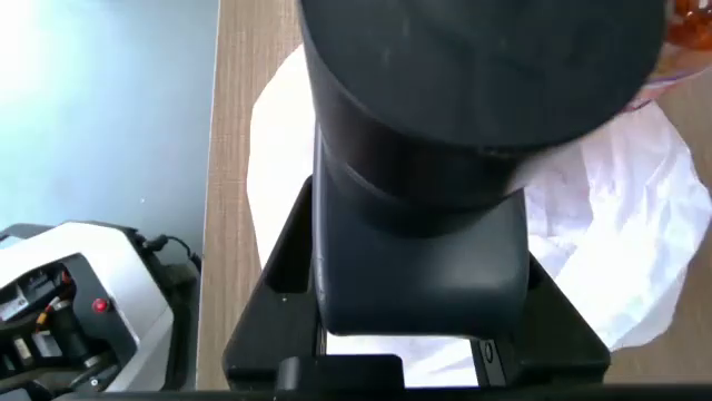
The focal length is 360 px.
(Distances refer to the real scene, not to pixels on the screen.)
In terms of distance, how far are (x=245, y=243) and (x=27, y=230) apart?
3.168ft

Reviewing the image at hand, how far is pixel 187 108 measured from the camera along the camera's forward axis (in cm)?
111.4

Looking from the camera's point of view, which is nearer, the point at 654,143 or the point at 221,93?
the point at 654,143

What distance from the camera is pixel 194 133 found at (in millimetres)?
1098

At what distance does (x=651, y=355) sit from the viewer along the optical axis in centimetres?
29.2

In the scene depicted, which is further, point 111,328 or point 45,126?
point 45,126

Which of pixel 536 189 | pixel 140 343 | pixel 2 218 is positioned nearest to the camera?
pixel 536 189

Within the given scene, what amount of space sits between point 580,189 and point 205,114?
42.32 inches

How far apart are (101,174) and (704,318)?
1.324 meters

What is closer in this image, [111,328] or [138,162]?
[111,328]

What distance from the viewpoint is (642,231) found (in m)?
0.228

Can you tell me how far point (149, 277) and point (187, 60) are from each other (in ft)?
2.302

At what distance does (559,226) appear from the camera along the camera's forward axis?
29.1 centimetres

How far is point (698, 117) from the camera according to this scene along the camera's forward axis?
0.328 metres

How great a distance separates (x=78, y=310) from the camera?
82.1cm

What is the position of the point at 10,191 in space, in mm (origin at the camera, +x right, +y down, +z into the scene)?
(-1027, -23, 1069)

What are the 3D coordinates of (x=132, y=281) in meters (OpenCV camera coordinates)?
(-0.517, 0.192, 0.837)

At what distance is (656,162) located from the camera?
231mm

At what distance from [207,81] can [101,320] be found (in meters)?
0.730

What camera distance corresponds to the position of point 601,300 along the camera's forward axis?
22.0cm

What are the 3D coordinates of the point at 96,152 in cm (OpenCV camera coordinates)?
(-78.6, -14.2, 109.1)

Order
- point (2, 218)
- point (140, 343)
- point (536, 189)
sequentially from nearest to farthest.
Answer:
1. point (536, 189)
2. point (140, 343)
3. point (2, 218)

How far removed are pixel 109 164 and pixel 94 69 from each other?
0.329 meters
